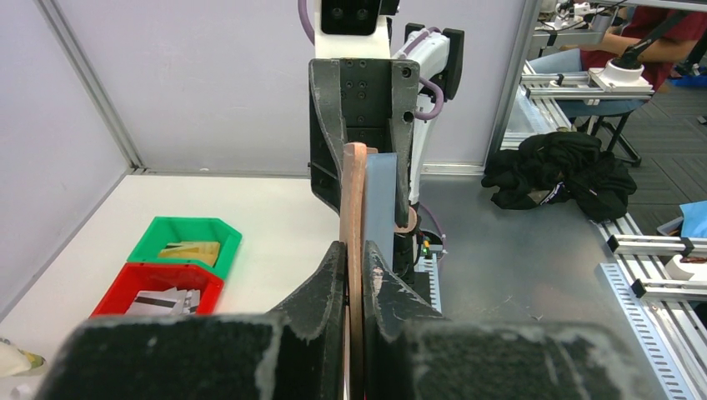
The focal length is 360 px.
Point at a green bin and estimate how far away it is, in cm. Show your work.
Pixel: (170, 229)
Edge pixels: (143, 234), (235, 252)
Size in pixels = √((235 - 143)² + (252 - 234)²) = 94 px
True size ≈ 18.6 cm
Distance from the camera = focal length × true size / size in pixels = 360 × 18.6 / 94 = 71.2 cm
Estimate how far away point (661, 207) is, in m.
2.019
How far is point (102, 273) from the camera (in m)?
0.755
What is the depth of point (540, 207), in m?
0.866
